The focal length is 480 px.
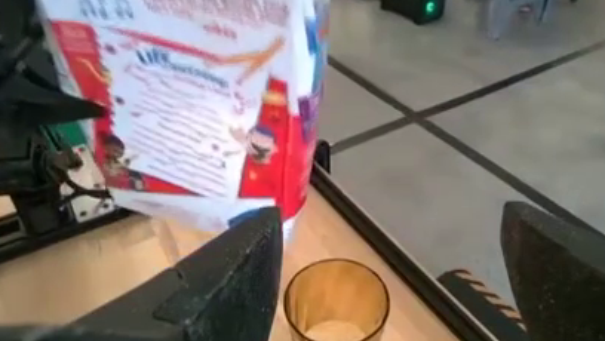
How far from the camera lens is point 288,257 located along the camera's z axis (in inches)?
25.95

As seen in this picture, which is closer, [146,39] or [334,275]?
[146,39]

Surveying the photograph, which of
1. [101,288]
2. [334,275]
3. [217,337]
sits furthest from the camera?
[101,288]

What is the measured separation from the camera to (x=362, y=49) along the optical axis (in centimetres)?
320.9

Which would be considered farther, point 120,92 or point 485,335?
point 485,335

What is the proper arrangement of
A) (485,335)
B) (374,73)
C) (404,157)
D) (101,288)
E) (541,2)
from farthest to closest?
(541,2) > (374,73) > (404,157) > (101,288) > (485,335)

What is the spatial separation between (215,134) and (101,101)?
0.11 metres

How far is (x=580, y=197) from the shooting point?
6.380 feet

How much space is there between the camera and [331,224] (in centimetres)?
70.4

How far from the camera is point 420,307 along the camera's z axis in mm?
583

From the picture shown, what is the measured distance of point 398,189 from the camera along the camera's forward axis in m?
2.03

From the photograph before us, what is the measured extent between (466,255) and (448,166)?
1.797 ft

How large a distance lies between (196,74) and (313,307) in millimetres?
241

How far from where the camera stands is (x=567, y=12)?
364.6 cm

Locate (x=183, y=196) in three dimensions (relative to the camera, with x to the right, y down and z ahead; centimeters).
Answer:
(-11.3, 2.4, 47.2)

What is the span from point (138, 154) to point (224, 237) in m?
0.40

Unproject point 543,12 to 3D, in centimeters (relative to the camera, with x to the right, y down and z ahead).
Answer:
(186.0, -121.8, 351.4)

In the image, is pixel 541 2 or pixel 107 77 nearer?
pixel 107 77

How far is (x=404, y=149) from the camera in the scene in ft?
7.42

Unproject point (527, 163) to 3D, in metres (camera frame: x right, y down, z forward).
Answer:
(1.039, -0.030, 2.142)

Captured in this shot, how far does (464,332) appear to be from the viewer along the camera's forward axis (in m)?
0.54

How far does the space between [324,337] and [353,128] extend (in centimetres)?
200.4

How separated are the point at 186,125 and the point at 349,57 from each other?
2832 millimetres
